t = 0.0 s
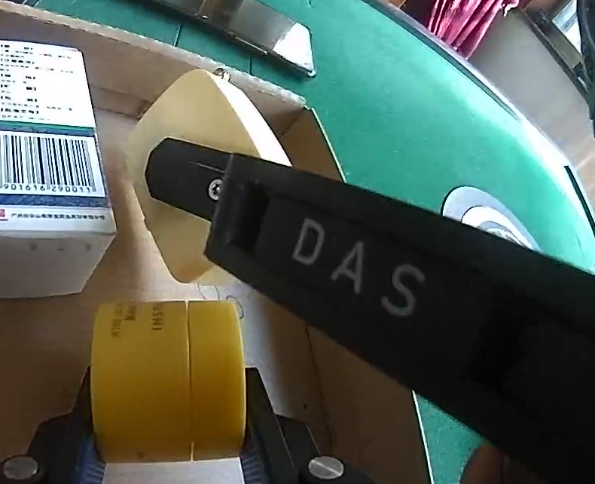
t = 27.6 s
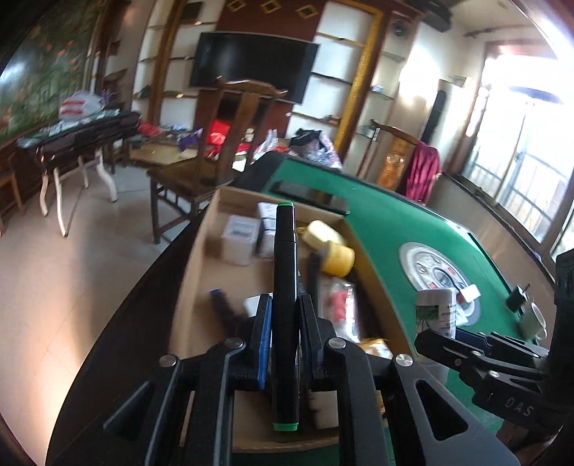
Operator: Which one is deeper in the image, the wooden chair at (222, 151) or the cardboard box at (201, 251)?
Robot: wooden chair
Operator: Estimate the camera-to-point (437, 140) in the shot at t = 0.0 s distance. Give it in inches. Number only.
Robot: 15.1
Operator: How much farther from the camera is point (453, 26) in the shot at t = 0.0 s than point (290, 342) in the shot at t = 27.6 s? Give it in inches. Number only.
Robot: 39.7
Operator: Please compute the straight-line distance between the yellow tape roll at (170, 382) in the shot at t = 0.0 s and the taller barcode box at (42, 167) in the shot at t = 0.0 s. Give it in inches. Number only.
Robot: 2.4
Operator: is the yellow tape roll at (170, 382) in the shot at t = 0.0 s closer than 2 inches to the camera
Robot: No.
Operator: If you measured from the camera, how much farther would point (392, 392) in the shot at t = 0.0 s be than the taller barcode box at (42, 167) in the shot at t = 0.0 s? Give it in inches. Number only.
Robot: 2.1
